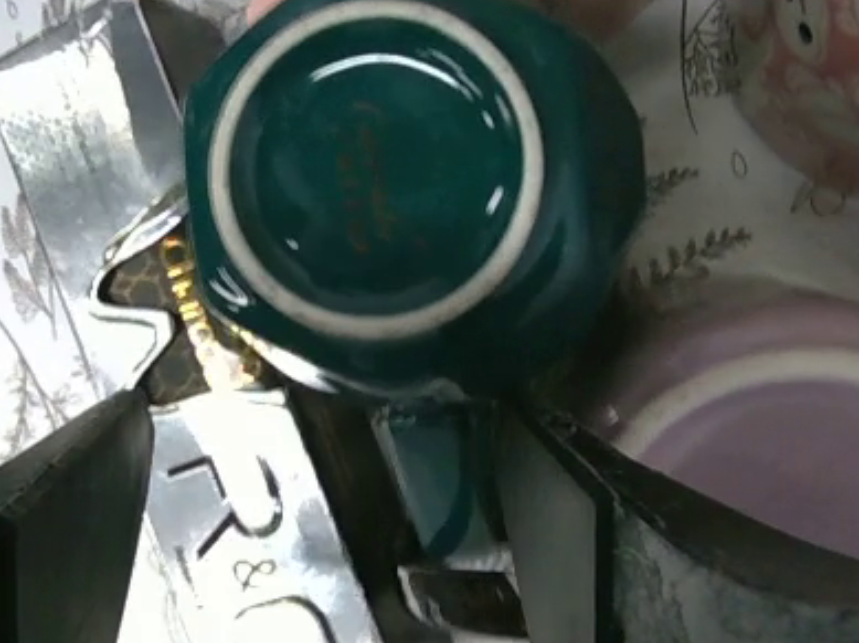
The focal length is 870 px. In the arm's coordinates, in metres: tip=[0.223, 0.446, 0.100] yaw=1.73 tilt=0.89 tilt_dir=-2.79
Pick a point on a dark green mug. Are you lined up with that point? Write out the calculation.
Dark green mug: at (418, 184)
Spot straight below the gripper: (394, 374)
Gap right in the image ≈ 0.021 m
Gap up in the image ≈ 0.035 m
Image right, in the arm's axes = (cos(yaw), sin(yaw)) = (cos(1.73), sin(1.73)) = (-0.159, 0.987)
Image up, in the arm's axes = (-sin(yaw), cos(yaw)) = (-0.987, -0.159)
Move = gap right × image right + gap up × image up = 0.021 × (-0.159, 0.987) + 0.035 × (-0.987, -0.159) = (-0.038, 0.015) m
Goal = tip + move = (0.223, 0.446) + (-0.038, 0.015) = (0.185, 0.461) m
Distance to move = √((-0.038)² + 0.015²) = 0.041 m
Lined up (within 0.02 m)? 0.041 ≥ 0.02, so no
